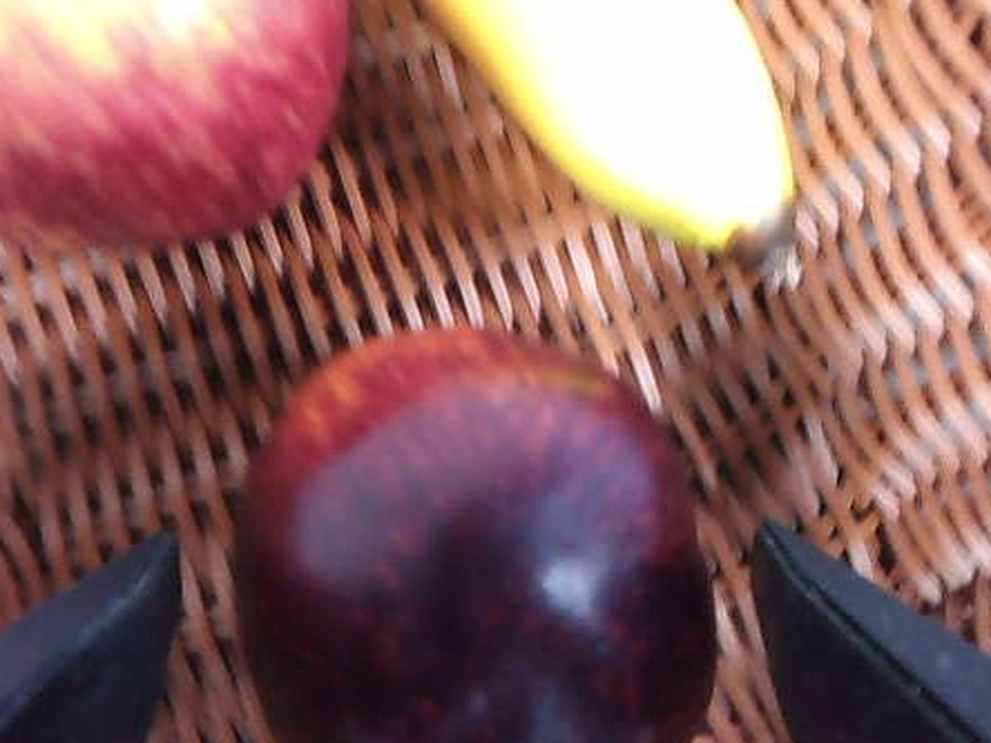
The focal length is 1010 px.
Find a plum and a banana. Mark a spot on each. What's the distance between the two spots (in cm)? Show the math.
Plum: pixel (476, 583), depth ≈ 10.6 cm
Banana: pixel (565, 1), depth ≈ 14.3 cm
Offset across the image ≈ 7.4 cm
Depth offset = 14.3 - 10.6 = 3.7 cm
Total distance = sqrt(offset across the image^2 + depth offset^2) = sqrt(7.4^2 + 3.7^2) = 8.3 cm
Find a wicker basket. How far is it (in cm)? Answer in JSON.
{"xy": [989, 224], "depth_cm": 13.8}
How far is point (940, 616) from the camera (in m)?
0.161
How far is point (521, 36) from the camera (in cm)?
14.6
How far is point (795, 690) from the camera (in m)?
0.109
